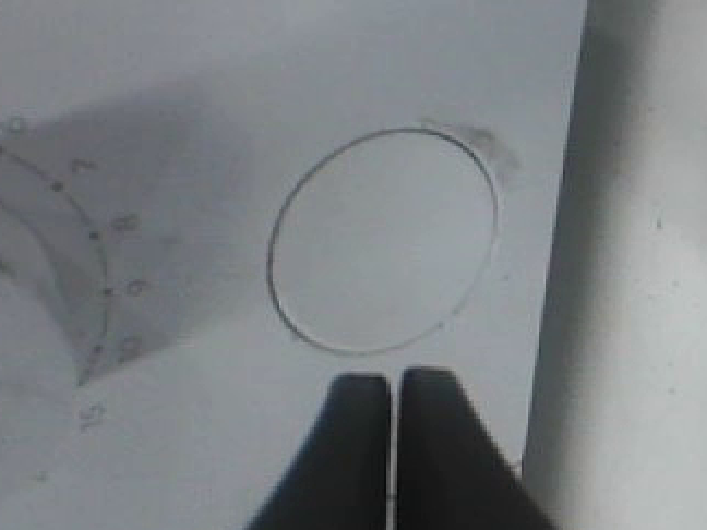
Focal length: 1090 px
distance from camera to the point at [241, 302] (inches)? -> Roughly 5.9 inches.
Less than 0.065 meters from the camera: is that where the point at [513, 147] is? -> No.
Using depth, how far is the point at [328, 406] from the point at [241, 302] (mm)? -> Roughly 45 millimeters.
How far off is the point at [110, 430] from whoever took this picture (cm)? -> Roughly 15.2 centimeters.
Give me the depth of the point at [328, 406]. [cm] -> Roughly 10.8 centimeters.
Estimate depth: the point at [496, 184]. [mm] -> Roughly 159 millimeters.
